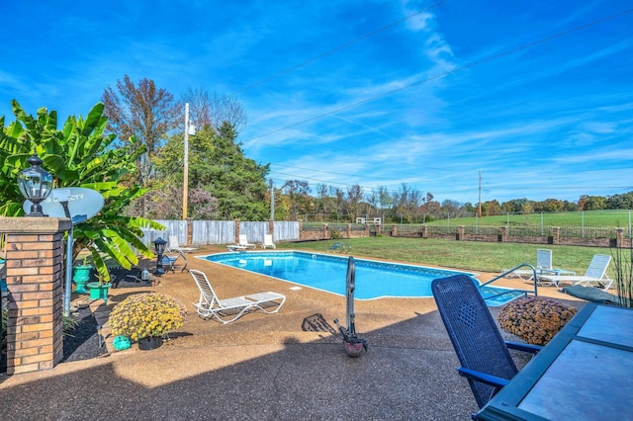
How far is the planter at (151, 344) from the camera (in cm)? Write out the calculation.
Opposite edges: (137, 345), (162, 341)
Real size ≈ 28.9 cm
Apparent size = √((162 − 137)² + (345 − 341)²) = 25 px
Focal length ≈ 340 px
Depth = focal length × real size ÷ apparent size = 340 × 28.9 ÷ 25 = 393.0 cm
